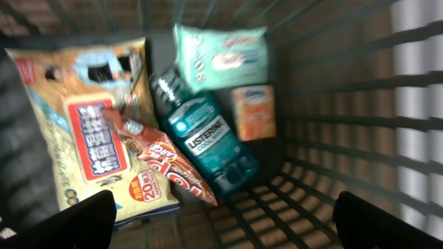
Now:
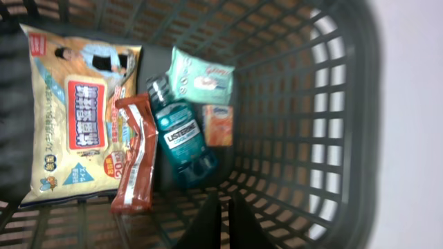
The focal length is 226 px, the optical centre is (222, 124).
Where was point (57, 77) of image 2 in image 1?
[54, 103]
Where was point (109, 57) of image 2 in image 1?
[106, 64]
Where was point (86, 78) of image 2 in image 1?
[87, 96]
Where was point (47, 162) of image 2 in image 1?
[69, 197]
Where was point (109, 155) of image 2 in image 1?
[135, 178]
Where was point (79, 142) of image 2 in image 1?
[97, 171]
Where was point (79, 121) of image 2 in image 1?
[91, 147]
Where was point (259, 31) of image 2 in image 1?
out of view
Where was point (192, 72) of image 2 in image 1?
[206, 51]
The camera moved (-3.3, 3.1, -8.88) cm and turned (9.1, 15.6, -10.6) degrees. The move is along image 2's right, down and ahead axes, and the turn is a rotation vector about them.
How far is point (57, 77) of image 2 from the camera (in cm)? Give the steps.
In image 1: (54, 103)
Lens distortion: small
With the camera's turn undone = (54, 103) rotated by (-9.1, -15.6, 10.6) degrees = (-59, 92)
Shift in x = -59 - 57 = -116 px
Pixels from centre = -59 - 222 = -281 px
Depth = (focal length * move right - pixels from centre * move ahead) / shift = (226 * (-3.3) - (-281) * (-8.88)) / (-116) = (-745.8 - 2495.28) / (-116) = -3241.08 / (-116) = 27.9 cm
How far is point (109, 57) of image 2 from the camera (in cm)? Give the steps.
In image 1: (106, 64)
Lens distortion: small
With the camera's turn undone = (106, 64) rotated by (-9.1, -15.6, 10.6) degrees = (34, 64)
Shift in x = 34 - 109 = -75 px
Pixels from centre = 34 - 222 = -188 px
Depth = (focal length * move right - pixels from centre * move ahead) / shift = (226 * (-3.3) - (-188) * (-8.88)) / (-75) = (-745.8 - 1669.44) / (-75) = -2415.24 / (-75) = 32.2 cm
